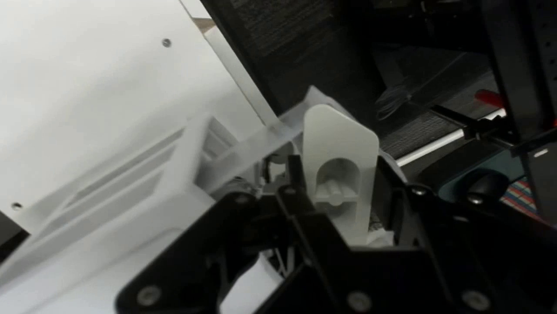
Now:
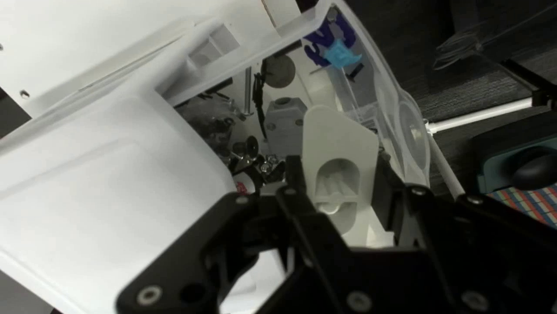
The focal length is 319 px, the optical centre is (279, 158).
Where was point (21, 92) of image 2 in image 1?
[14, 205]
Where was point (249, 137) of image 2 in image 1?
hidden
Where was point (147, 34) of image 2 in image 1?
[143, 134]
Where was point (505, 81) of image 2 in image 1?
[435, 119]
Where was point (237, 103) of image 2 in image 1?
[249, 181]
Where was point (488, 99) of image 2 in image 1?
[426, 136]
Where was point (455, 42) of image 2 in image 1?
[389, 95]
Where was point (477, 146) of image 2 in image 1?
[428, 178]
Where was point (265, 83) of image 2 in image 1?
[271, 162]
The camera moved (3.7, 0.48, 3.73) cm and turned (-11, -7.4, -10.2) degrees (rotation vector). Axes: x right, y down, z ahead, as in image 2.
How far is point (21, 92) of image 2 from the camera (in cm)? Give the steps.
Match in image 1: (14, 205)
Lens distortion: small
Corrected for the turn = (14, 205) rotated by (11, 7.4, 10.2) degrees = (78, 102)
Disparity in x = 78 - 21 = 57 px
Pixels from centre = 78 - 279 = -201 px
Depth = (focal length * move right - pixels from centre * move ahead) / disparity = (319 * 3.7 - (-201) * 3.73) / 57 = (1180.3 - (-749.73)) / 57 = 1930.03 / 57 = 33.9 cm
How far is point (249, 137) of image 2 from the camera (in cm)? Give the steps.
Match in image 1: hidden, so can't triangulate
Depth ~ 21.5 cm
